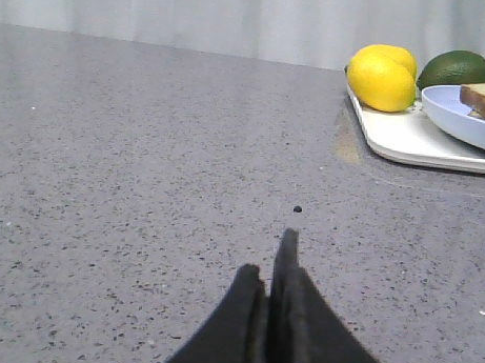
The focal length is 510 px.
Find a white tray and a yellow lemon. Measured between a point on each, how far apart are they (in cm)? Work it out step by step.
White tray: at (406, 138), depth ≈ 49.9 cm
Yellow lemon: at (380, 80), depth ≈ 54.6 cm
Gap in the image plane ≈ 6.7 cm
Depth gap = 54.6 − 49.9 = 4.7 cm
Total distance = √(gap in the image plane² + depth gap²) = √(6.7² + 4.7²) = 8.2 cm
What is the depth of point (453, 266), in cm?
29.9
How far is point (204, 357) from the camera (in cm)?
7.8
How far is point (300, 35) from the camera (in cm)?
74.9
